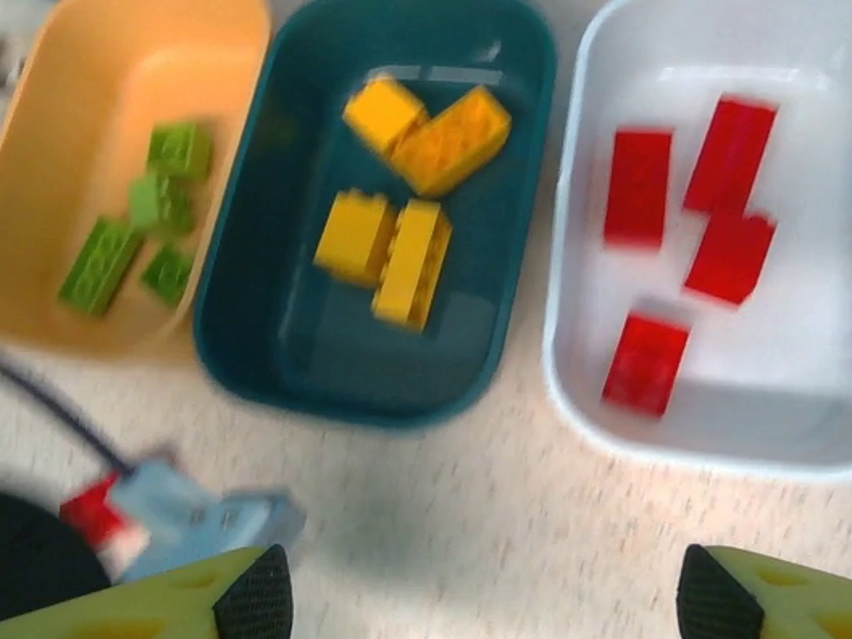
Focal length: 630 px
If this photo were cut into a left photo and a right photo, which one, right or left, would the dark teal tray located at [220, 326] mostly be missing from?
Right.
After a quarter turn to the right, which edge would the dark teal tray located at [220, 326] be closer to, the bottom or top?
Top.
